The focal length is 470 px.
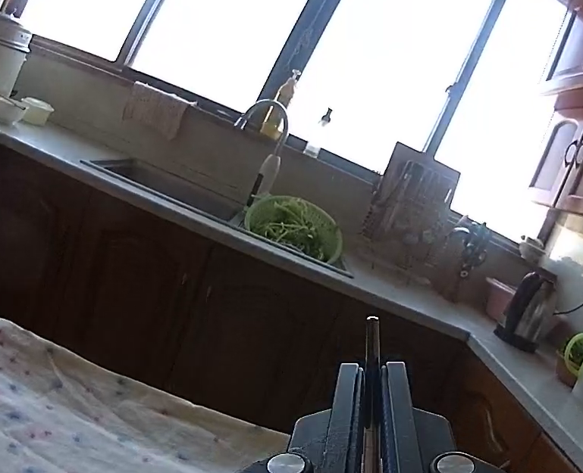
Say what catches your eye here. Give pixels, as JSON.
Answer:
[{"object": "thin chopstick", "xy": [372, 336]}]

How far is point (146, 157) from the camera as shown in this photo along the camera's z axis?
164.9cm

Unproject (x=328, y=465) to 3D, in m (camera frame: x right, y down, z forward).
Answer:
(0.006, 0.041, 0.078)

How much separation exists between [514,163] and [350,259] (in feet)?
3.13

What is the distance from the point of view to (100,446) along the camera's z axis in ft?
1.16

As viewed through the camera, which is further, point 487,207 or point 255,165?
point 487,207

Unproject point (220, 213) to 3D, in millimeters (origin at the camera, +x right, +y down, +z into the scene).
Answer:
(-220, -71, 1446)

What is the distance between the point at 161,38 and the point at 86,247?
1.07 meters

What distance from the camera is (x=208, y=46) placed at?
1804 millimetres

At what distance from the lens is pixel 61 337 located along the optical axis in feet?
3.92

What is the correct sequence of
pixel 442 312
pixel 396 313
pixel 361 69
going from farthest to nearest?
pixel 361 69, pixel 442 312, pixel 396 313

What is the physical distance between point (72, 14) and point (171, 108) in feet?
2.54

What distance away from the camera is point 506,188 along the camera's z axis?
6.157 ft

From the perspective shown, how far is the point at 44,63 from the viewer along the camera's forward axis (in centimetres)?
162.6

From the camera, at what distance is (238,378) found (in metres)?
1.22

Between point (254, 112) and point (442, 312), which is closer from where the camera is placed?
point (442, 312)

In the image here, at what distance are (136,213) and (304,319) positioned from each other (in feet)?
1.66

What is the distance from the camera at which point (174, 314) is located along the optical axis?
3.893 ft
